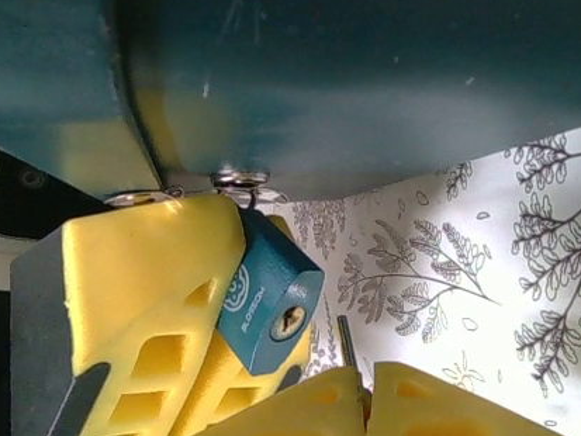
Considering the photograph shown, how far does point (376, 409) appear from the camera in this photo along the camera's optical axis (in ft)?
0.247

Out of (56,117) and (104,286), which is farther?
(104,286)

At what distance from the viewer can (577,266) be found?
93 mm

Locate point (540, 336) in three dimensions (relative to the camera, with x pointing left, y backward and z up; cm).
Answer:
(-4.9, -10.4, -2.3)

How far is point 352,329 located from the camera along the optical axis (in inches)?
8.27

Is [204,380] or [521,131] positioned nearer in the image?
[521,131]

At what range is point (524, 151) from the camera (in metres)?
0.105

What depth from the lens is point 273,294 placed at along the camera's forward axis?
4.10 inches

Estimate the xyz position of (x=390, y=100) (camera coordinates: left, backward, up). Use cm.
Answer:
(-1.1, -6.0, 1.3)

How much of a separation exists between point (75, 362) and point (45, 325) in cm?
1.8

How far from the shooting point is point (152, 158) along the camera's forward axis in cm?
8.4

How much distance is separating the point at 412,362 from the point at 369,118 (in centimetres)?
11.3

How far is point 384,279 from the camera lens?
0.584 ft

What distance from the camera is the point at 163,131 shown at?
0.069m

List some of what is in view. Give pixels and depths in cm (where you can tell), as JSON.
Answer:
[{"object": "hasp", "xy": [241, 182], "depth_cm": 11.0}, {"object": "keyhole", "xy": [284, 324], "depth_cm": 10.9}, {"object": "key", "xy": [345, 339]}]

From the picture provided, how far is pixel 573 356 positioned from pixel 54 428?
95 millimetres

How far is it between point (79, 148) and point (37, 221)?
0.389 feet

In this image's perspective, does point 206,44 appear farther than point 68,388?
No
